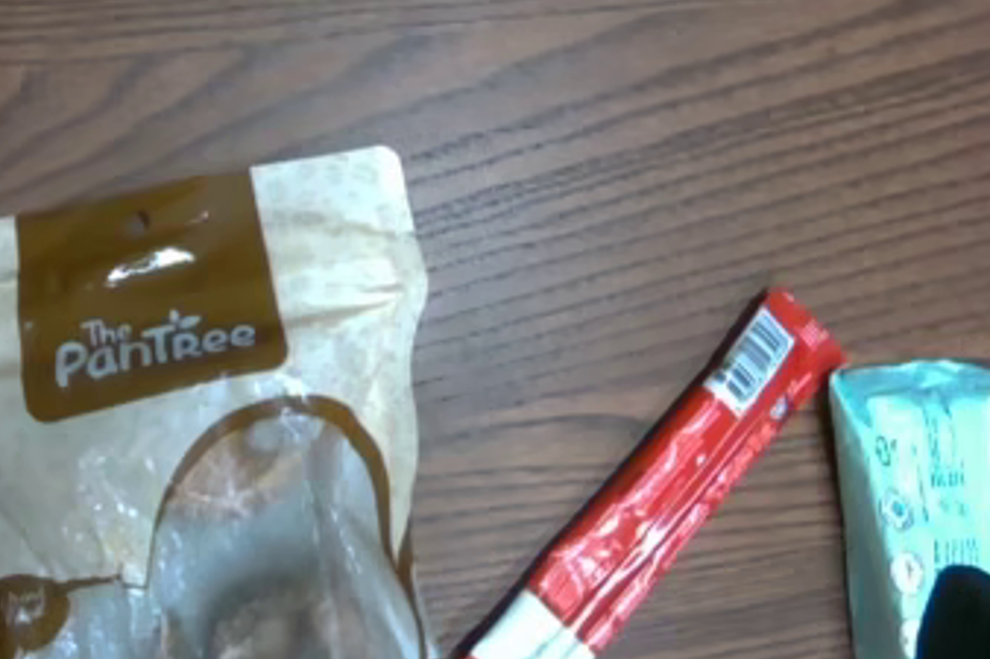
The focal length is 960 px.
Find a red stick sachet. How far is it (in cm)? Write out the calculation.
Pixel: (607, 560)
Edges: (610, 480), (684, 542)
Size in the image = sqrt((684 - 610)**2 + (542 - 480)**2) = 97 px
True size ~ 3.0 cm
Distance = focal length * true size / size in the image = 960 * 3.0 / 97 = 29.7 cm
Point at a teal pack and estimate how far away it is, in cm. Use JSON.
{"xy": [953, 429], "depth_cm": 29.6}
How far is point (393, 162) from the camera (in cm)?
29.2
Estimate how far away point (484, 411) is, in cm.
29.4
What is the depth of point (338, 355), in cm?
26.6
